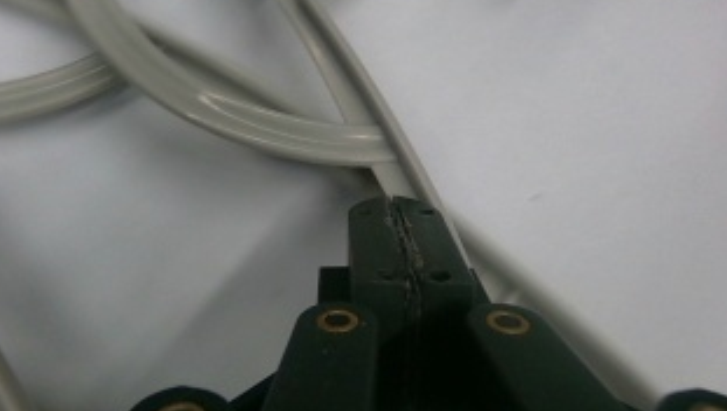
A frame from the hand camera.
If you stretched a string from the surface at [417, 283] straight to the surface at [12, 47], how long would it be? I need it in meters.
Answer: 0.123 m
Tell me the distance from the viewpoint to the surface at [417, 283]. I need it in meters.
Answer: 0.079 m
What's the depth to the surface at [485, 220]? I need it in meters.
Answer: 0.138 m
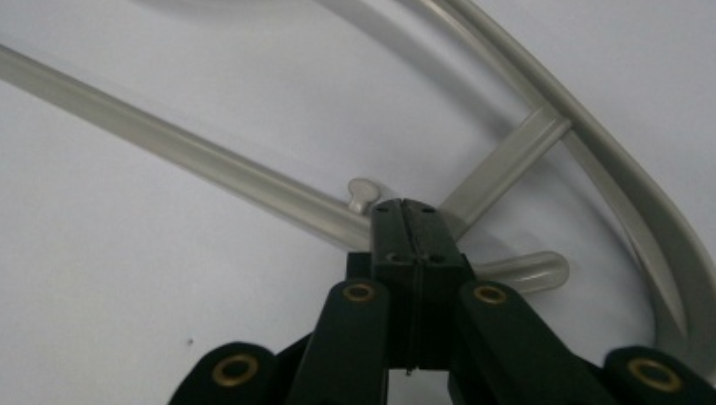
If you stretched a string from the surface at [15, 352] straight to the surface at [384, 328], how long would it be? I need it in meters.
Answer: 0.126 m
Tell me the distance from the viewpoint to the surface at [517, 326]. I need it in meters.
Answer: 0.061 m
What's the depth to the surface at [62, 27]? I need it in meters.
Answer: 0.149 m
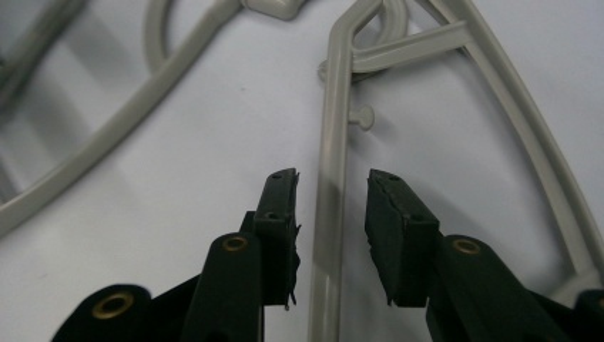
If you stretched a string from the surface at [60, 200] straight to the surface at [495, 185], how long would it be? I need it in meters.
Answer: 0.197 m
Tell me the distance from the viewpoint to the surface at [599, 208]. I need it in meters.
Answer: 0.114 m
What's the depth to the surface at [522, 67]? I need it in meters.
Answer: 0.132 m
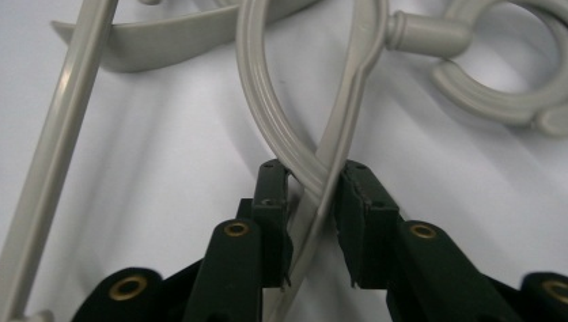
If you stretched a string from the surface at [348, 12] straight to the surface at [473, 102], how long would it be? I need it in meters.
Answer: 0.071 m
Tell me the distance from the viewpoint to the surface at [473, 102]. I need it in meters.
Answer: 0.105 m
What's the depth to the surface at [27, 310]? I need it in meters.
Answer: 0.105 m
